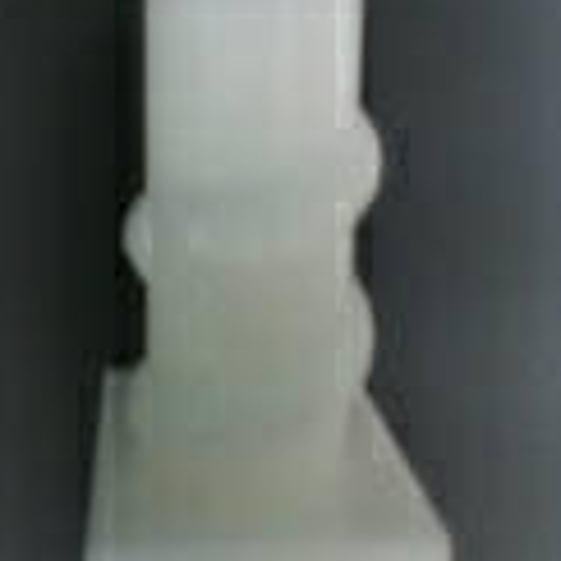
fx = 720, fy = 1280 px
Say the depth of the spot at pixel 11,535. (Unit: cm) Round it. 11
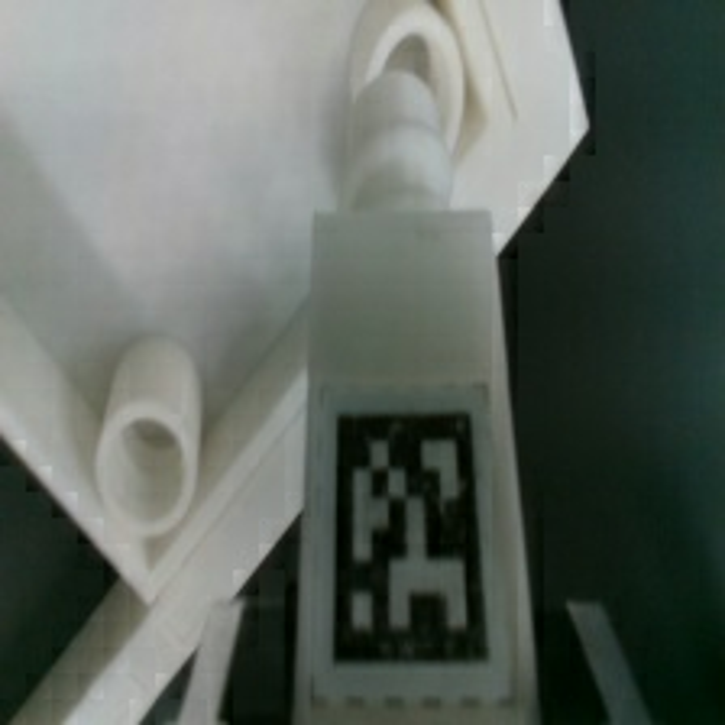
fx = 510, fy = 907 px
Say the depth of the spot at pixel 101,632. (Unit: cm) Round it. 21
